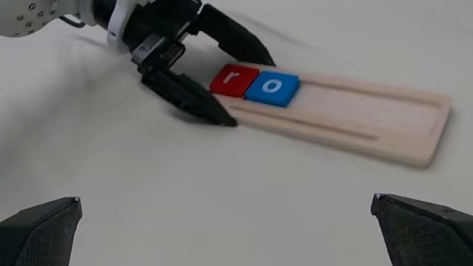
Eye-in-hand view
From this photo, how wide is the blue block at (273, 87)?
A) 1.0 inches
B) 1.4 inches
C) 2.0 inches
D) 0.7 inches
B)
